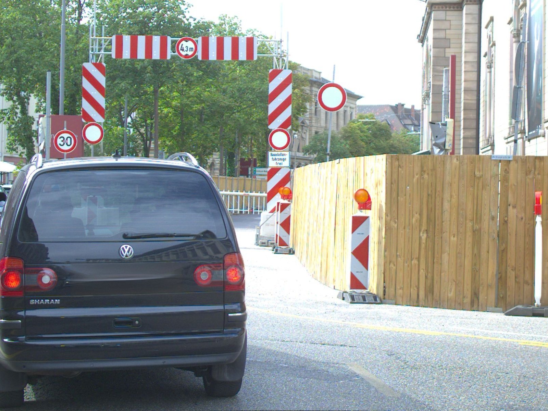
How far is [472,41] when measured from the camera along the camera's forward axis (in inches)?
1954

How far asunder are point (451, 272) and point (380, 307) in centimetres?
106

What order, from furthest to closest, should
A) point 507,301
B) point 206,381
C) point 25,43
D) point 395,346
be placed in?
point 25,43, point 507,301, point 395,346, point 206,381

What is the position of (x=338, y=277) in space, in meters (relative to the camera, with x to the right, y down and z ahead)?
(1.03, 1.15, 18.81)

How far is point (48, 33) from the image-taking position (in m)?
51.4

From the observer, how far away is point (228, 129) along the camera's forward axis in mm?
61104

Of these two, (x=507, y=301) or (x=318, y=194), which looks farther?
(x=318, y=194)

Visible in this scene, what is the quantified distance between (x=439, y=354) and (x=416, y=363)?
494mm

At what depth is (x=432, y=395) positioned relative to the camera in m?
8.71

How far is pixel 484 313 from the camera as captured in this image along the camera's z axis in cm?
1499

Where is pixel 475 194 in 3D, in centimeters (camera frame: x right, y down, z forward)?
(260, -14, 1516)

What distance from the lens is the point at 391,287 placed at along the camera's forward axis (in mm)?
15776

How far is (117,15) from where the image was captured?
47874 mm

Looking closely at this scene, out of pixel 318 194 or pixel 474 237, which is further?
pixel 318 194

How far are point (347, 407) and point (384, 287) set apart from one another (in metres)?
7.90

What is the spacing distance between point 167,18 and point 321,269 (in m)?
28.3

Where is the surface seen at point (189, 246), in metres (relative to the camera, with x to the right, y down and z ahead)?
(-0.53, 0.26, 7.45)

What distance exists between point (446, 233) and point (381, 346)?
14.1 ft

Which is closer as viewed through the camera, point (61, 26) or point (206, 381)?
point (206, 381)

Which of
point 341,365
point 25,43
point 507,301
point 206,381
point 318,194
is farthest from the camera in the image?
point 25,43

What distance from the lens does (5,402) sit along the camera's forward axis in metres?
7.64

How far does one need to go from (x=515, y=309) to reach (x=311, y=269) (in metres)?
7.76

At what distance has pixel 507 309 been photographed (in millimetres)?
14901
